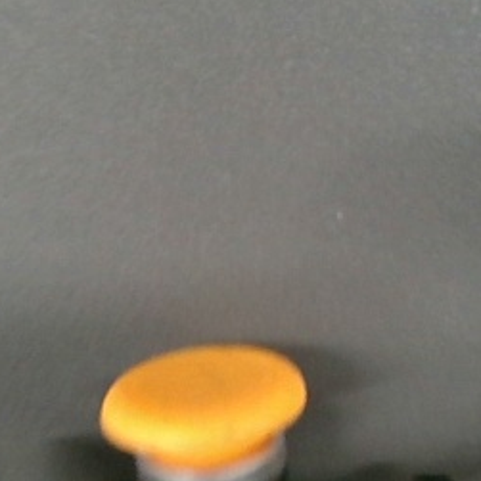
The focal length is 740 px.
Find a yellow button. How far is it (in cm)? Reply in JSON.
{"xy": [202, 407], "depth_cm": 14.4}
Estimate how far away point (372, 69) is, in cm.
15.1
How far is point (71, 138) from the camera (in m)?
0.157
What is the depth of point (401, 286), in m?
0.158
